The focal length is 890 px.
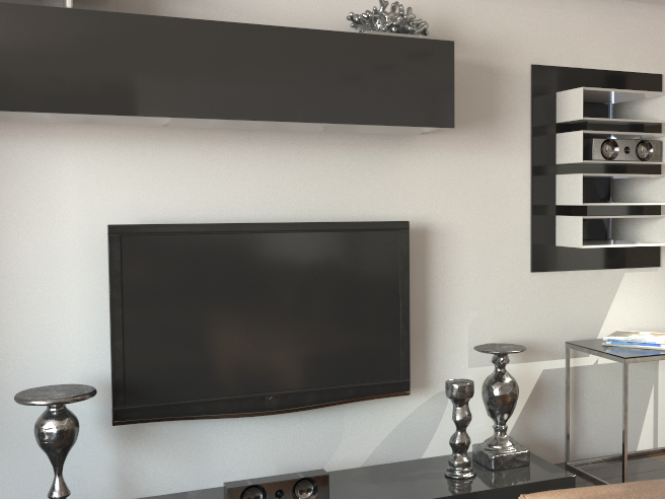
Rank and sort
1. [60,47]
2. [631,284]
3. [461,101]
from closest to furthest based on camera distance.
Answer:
[60,47] < [461,101] < [631,284]

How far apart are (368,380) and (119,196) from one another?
1139 millimetres

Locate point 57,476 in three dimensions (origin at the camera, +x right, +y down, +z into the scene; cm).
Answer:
(-87, 73, 304)

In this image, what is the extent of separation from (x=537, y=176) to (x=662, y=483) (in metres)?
1.74

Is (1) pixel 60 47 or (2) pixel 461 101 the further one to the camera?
(2) pixel 461 101

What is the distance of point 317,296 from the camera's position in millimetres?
3417

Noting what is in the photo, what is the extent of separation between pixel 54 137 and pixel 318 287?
1048 millimetres

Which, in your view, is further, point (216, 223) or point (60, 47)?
point (216, 223)

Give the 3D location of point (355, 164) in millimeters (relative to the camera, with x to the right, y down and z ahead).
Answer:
(92, -336, 3577)

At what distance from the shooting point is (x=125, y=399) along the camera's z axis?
3239mm

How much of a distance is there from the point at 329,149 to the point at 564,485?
1600mm

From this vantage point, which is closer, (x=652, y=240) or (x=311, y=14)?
(x=311, y=14)

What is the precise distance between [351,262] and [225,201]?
518mm

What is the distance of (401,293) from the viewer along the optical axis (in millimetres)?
3508

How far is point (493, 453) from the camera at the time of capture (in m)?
3.52

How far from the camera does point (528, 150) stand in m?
3.80

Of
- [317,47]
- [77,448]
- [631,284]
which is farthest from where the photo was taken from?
[631,284]

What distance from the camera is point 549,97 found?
3.81m

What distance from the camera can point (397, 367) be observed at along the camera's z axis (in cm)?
352

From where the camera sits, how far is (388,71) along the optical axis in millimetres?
3195

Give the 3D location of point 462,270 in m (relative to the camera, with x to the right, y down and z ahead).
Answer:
(0.55, 0.09, 3.74)

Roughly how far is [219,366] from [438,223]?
41.7 inches

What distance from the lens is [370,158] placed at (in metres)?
3.59
